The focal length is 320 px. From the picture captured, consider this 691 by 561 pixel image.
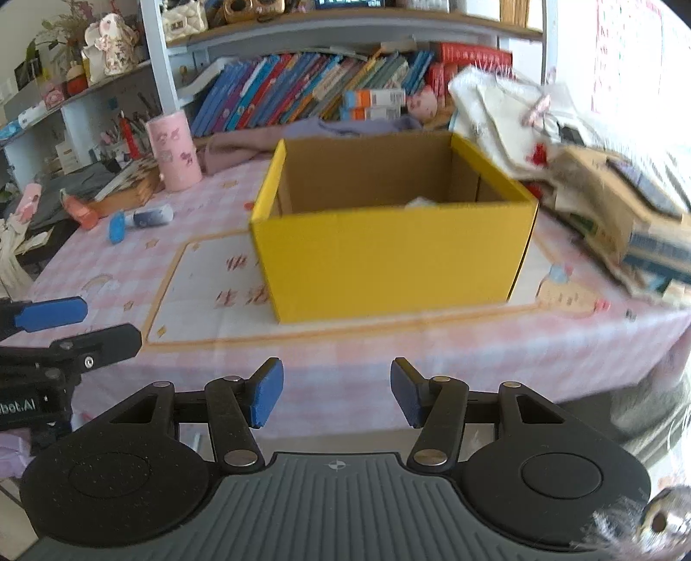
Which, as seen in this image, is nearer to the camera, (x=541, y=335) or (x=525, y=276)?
(x=541, y=335)

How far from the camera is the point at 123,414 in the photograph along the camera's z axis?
64 mm

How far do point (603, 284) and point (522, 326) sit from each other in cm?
16.7

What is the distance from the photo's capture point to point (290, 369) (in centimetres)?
27.6

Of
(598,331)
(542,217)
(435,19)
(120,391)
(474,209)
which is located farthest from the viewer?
(435,19)

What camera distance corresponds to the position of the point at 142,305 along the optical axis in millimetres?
347

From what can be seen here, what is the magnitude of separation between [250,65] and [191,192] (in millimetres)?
372

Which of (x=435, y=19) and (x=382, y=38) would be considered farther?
(x=382, y=38)

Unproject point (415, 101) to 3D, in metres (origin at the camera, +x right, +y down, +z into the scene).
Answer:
(0.188, -0.432, 0.645)

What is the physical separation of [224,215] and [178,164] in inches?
7.91

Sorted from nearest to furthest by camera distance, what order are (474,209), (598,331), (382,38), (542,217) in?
(474,209) → (598,331) → (542,217) → (382,38)

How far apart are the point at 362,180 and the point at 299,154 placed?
0.094 meters

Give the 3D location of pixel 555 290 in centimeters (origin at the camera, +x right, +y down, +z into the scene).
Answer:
(25.6, 0.4, 31.1)

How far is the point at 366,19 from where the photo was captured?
576mm

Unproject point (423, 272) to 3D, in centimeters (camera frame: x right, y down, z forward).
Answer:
(7.7, -1.3, 27.0)

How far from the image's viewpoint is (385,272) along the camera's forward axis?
26.8 centimetres

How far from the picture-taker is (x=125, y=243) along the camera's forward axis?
464 millimetres

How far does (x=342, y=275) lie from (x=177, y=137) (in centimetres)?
49.0

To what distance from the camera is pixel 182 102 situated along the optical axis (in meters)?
0.645

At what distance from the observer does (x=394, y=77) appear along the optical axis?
0.666 meters

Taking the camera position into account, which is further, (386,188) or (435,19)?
(435,19)

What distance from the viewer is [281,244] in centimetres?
24.4

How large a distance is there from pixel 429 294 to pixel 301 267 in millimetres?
120
